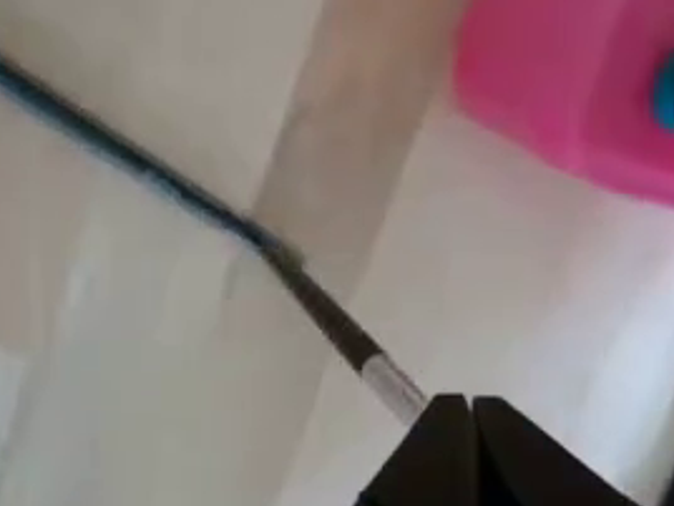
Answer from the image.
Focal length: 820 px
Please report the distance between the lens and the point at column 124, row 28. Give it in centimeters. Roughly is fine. 21 centimeters.
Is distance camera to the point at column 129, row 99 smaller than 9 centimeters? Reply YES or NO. NO.
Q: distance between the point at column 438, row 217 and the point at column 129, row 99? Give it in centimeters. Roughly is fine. 11 centimeters.
